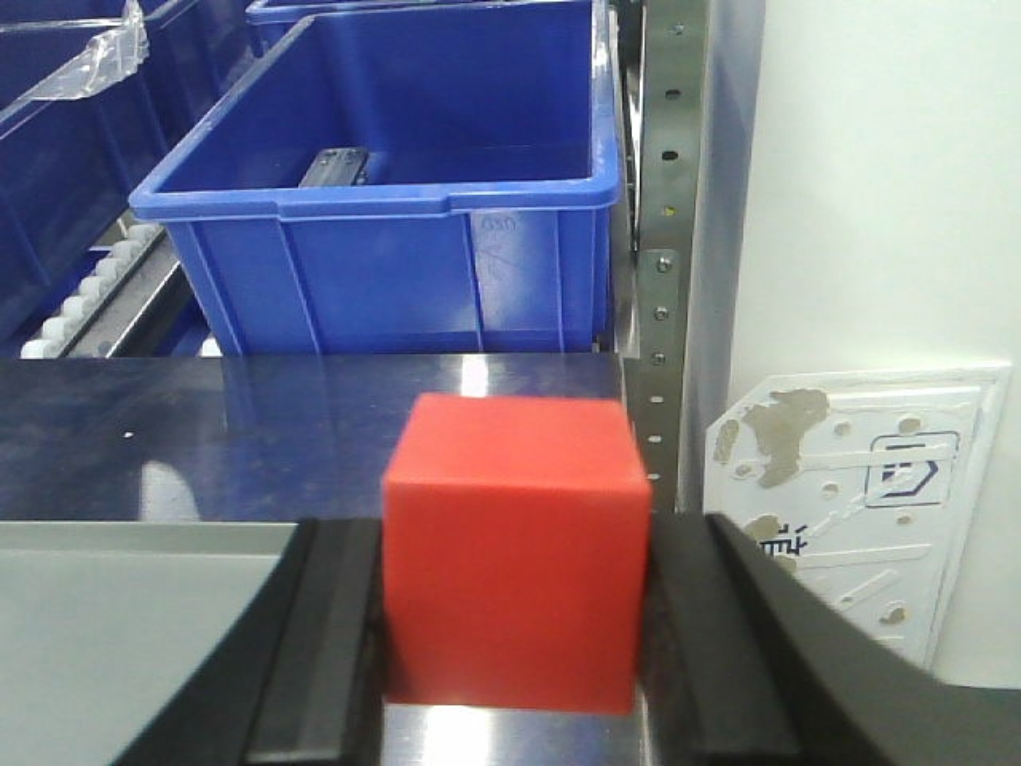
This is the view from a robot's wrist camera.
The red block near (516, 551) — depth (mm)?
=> 97 millimeters
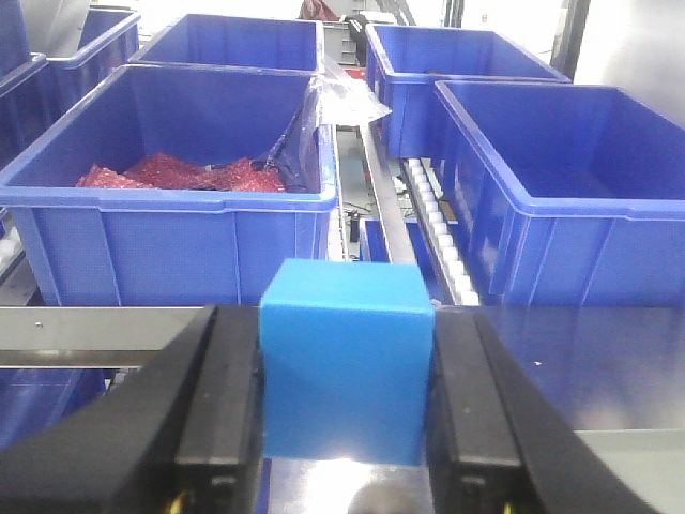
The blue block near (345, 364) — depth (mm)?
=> 102 millimeters
